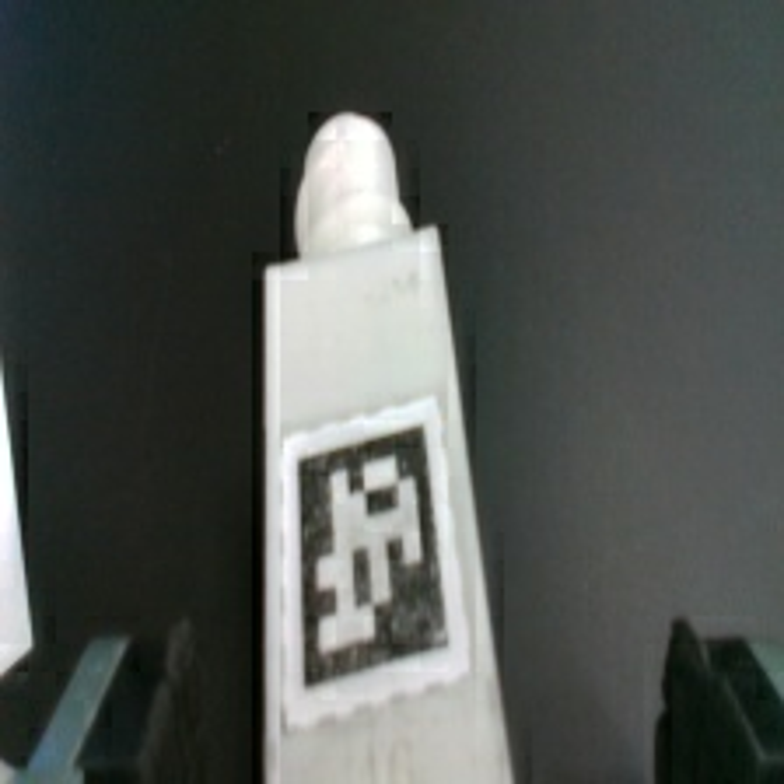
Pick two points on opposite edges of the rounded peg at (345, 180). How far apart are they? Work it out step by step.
True span: about 2.0 cm
Opposite edges: (298, 191), (397, 169)
Apparent span = sqrt((397 - 298)^2 + (191 - 169)^2) = 101 px
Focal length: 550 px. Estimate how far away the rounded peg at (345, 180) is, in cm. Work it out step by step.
Distance from the camera = focal length * true span / apparent span = 550 * 2.0 / 101 = 10.9 cm
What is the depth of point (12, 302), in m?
0.14
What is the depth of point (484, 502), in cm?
11.2
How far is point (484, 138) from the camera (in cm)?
14.5
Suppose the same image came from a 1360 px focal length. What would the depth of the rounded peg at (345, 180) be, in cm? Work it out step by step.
Distance from the camera = focal length * true span / apparent span = 1360 * 2.0 / 101 = 26.9 cm
